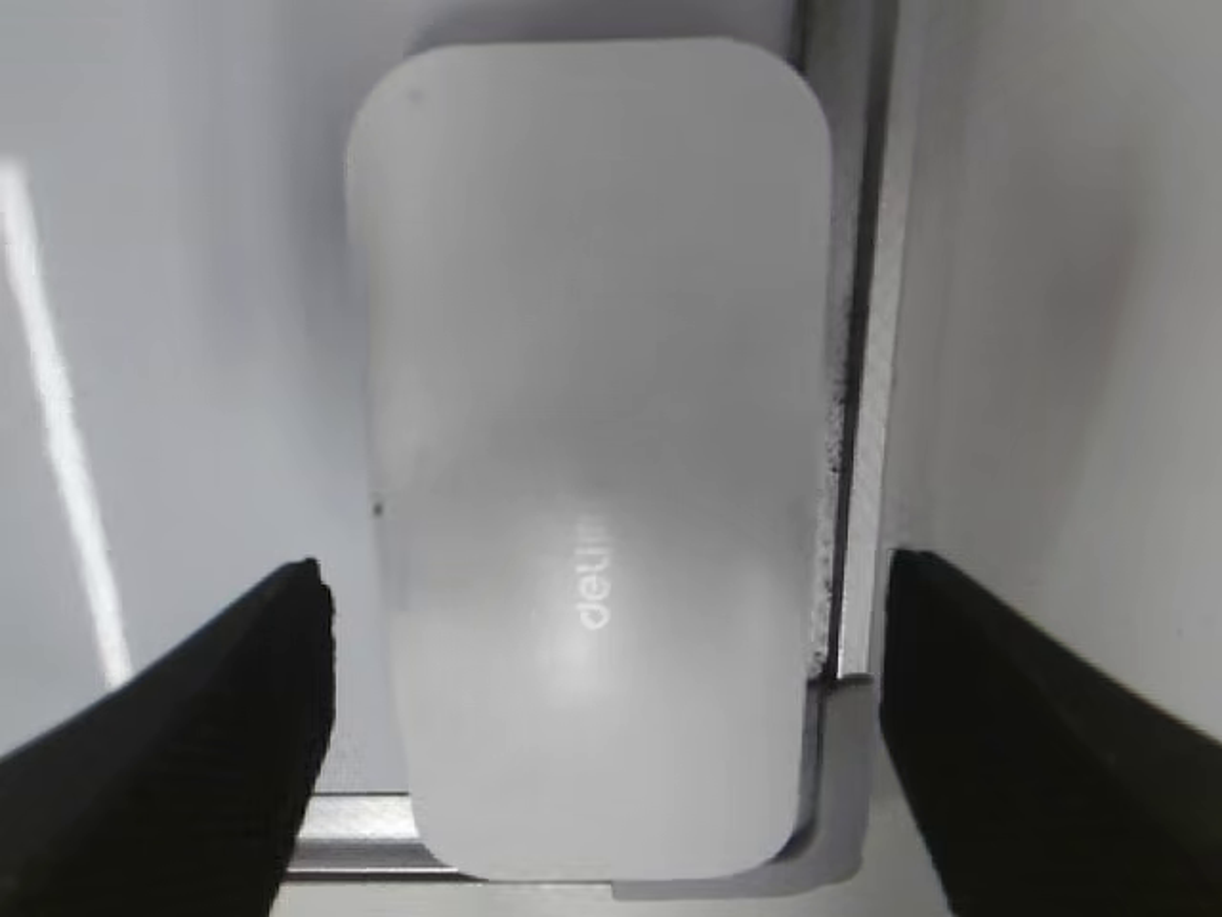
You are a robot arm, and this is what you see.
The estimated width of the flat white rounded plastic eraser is 6.4 cm.
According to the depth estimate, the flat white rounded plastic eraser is 13.3 cm from the camera.
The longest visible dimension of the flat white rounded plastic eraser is 13.0 cm.
